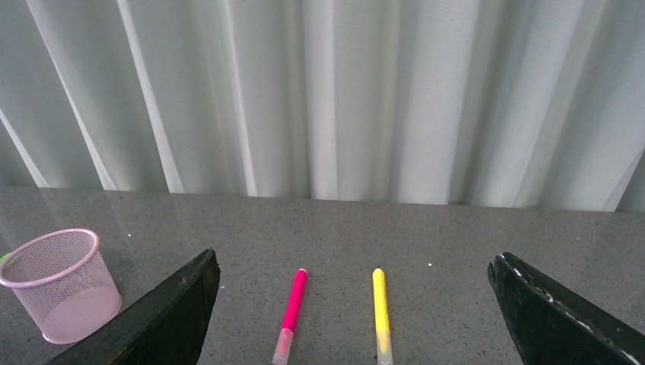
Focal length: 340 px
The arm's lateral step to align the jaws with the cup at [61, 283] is 28.4 centimetres left.
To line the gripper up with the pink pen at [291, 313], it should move 5.0 centimetres left and 26.4 centimetres down.
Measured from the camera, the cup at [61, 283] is 34.7 centimetres away.
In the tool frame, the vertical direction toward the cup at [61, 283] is down.
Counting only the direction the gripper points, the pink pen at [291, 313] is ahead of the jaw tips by 19.8 centimetres.
